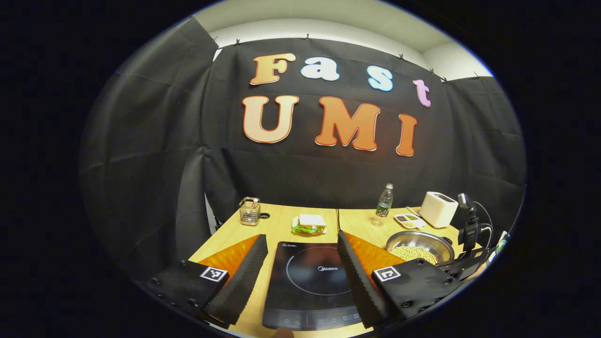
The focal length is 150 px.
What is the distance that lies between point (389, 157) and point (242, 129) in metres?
0.880

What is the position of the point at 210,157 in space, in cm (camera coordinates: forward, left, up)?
(77.2, 53.9, 9.3)

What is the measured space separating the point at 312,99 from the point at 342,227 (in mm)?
739

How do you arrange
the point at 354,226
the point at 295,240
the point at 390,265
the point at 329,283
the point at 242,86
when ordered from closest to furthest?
the point at 390,265, the point at 329,283, the point at 295,240, the point at 354,226, the point at 242,86

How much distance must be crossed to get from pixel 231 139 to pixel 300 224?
65.7cm

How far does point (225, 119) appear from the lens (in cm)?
77.0

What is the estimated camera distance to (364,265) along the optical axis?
0.077 metres

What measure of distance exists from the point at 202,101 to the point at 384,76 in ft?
3.941

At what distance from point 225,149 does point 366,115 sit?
86.0 cm

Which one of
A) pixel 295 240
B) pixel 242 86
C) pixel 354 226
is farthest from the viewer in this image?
pixel 242 86

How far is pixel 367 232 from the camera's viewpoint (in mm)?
501

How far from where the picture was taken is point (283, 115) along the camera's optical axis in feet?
2.501

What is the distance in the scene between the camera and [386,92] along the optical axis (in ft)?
2.372

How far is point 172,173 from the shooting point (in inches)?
20.09

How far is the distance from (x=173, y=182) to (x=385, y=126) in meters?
1.185

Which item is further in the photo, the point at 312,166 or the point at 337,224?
the point at 312,166

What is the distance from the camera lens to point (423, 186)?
2.669 feet

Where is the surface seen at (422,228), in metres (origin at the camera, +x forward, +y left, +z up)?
(0.481, -0.568, -0.304)

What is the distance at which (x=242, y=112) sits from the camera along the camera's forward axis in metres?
0.763

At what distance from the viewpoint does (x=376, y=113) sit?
745 mm

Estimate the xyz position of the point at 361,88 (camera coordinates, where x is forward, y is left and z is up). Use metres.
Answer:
(0.727, -0.365, 0.577)

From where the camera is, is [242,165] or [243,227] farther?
[242,165]

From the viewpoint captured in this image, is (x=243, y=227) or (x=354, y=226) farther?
(x=354, y=226)
